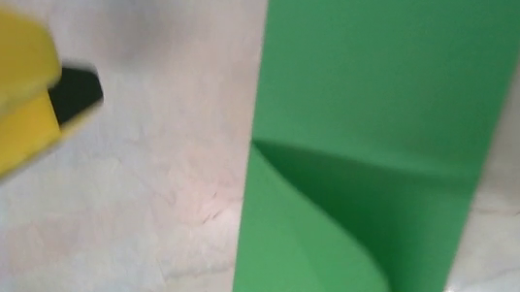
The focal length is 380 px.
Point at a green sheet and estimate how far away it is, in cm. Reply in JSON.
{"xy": [395, 33], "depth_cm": 13.2}
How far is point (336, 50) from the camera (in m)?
0.145
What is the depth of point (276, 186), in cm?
17.3
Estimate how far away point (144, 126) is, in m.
0.223
